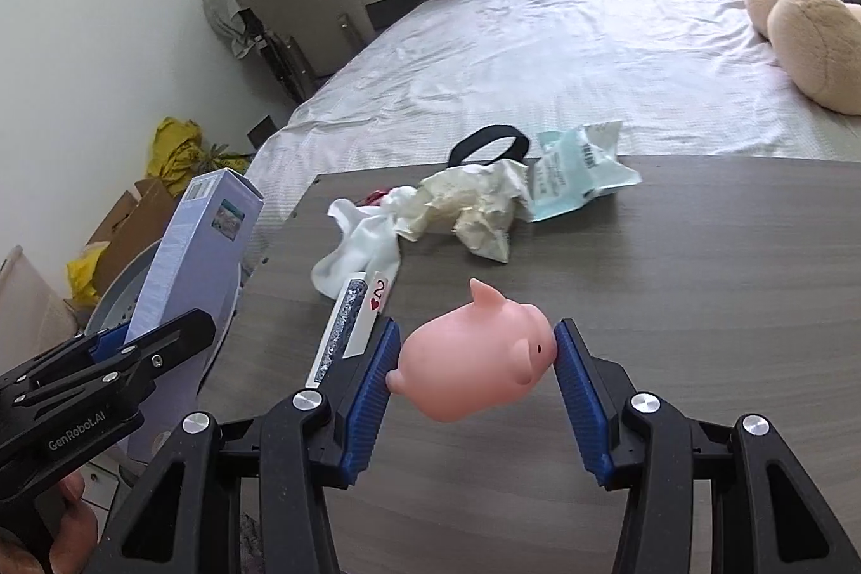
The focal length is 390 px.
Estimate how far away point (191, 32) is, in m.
1.126
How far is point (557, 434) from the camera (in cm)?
16.5
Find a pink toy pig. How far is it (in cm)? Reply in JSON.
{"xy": [477, 358], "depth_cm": 10.1}
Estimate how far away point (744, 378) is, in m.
0.152
